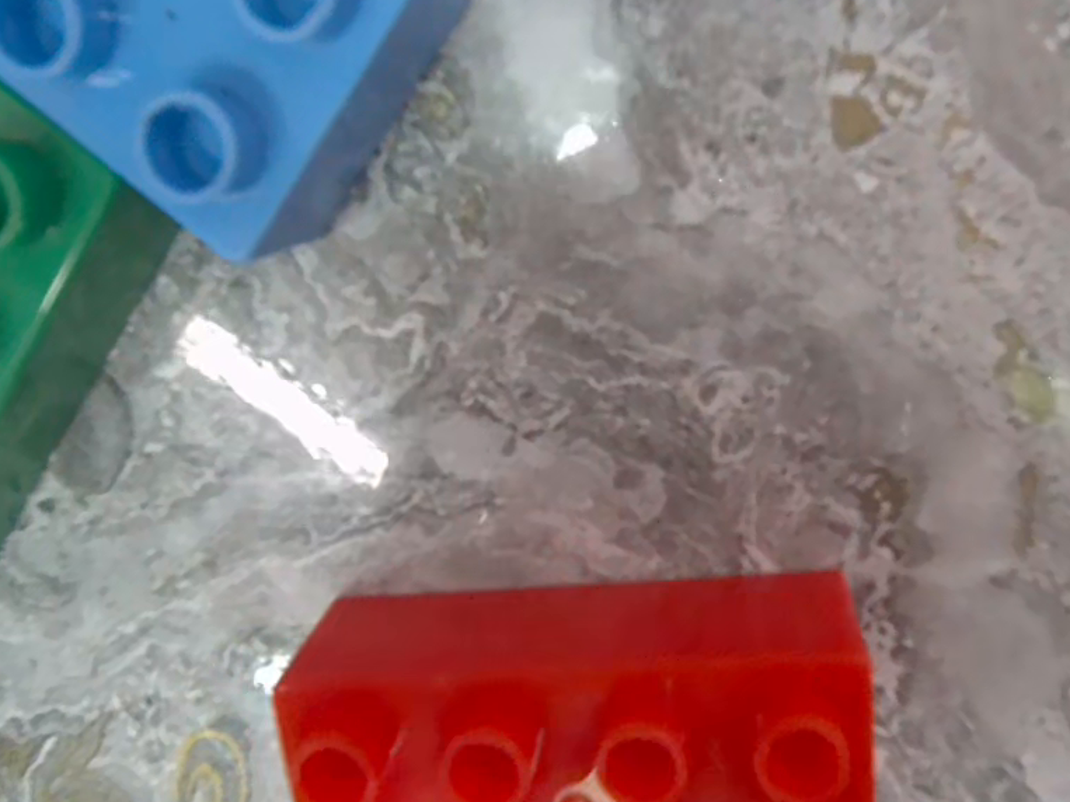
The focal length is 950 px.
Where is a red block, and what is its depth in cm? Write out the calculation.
Position in the image: (627, 738)
Endpoints: (294, 786), (872, 755)
Apparent size = sqrt((872 - 294)**2 + (786 - 755)**2) = 579 px
Real size ~ 6.0 cm
Distance from the camera = focal length * real size / apparent size = 950 * 6.0 / 579 = 9.8 cm
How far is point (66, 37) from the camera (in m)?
0.085
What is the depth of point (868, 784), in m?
0.098
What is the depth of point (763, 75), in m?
0.100
